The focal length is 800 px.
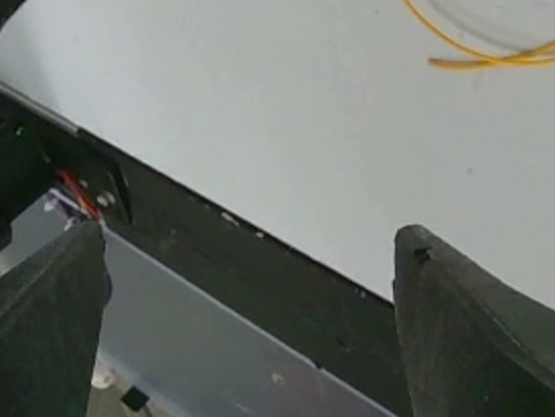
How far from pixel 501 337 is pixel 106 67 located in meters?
0.433

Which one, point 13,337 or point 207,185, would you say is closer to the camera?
point 13,337

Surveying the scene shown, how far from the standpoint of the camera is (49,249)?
0.412 feet

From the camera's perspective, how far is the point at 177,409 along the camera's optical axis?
952 mm

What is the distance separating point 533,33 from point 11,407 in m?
0.229

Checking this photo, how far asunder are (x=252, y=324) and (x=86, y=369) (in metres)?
0.480

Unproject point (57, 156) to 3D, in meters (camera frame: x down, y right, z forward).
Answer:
(-0.041, -0.175, 0.625)

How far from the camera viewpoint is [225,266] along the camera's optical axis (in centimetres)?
57.0

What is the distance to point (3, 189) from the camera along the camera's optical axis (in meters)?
0.606

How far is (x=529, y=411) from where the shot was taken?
3.06 inches

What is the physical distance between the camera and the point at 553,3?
258 mm

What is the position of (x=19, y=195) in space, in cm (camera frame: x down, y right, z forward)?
(-1.1, -20.2, 61.6)

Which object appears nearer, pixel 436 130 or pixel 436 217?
pixel 436 130

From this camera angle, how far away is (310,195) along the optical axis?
1.435 ft

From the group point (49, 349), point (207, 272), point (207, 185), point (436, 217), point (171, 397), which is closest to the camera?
point (49, 349)

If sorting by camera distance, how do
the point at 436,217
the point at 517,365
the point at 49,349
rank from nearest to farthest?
the point at 517,365, the point at 49,349, the point at 436,217

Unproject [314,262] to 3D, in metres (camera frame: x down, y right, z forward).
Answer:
(0.032, 0.022, 0.487)

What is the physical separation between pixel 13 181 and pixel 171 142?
17.6 centimetres

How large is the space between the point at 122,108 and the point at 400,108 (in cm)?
23.3

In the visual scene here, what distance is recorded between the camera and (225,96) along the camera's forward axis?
16.64 inches

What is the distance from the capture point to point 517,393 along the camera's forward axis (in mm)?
81

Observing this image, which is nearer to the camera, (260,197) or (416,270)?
(416,270)

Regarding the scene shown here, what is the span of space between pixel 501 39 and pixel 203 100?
20.2 centimetres
